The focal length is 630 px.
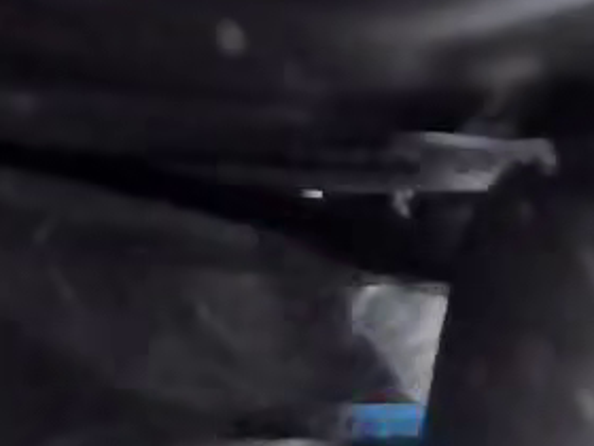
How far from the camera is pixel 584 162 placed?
0.163 feet

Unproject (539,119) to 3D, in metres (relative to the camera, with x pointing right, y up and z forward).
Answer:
(0.019, 0.008, 0.051)

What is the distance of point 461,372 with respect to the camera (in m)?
0.057

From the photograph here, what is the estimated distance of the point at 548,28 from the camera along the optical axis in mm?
45

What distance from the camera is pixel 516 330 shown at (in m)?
0.052

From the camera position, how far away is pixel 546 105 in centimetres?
4.9

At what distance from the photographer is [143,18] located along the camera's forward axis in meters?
0.047

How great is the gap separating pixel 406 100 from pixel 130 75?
0.068 ft

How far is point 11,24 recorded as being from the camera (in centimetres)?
4.8

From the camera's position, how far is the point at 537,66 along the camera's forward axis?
0.047 metres

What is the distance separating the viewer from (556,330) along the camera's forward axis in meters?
0.049

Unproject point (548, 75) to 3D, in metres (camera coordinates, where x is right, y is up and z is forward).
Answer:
(0.018, 0.010, 0.047)

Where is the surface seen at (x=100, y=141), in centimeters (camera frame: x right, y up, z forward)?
(-1.7, 0.7, 5.7)
